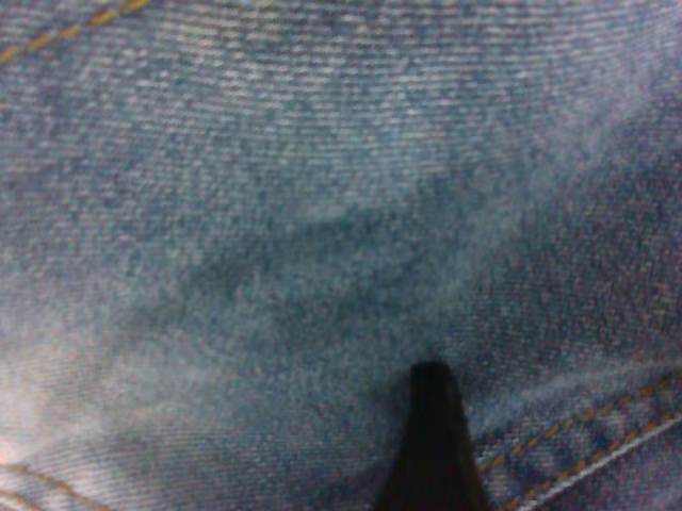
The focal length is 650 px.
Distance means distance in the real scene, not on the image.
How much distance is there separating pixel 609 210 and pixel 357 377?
5.4 cm

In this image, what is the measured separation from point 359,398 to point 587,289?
0.05 meters

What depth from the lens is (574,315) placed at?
4.76 inches

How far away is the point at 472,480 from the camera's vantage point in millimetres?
89

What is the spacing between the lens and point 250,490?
0.12 m

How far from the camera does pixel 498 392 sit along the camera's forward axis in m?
0.12

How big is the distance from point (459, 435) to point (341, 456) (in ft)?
0.10

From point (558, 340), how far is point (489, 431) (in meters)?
0.02

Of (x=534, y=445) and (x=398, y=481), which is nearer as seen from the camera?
(x=398, y=481)

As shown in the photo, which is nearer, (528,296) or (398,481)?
(398,481)

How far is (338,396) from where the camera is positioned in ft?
0.39

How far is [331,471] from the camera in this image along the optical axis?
0.12m

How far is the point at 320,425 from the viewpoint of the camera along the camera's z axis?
119mm

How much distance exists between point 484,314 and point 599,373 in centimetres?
2.5

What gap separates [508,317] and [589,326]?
0.01 metres

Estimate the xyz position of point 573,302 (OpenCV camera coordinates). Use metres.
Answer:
(0.041, 0.007, 0.120)

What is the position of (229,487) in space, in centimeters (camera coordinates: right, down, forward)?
(-2.1, 4.0, 11.7)

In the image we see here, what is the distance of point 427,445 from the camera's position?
0.10m

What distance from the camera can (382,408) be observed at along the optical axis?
0.12 m

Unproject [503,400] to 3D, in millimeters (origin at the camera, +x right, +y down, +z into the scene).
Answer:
(29, 26, 124)
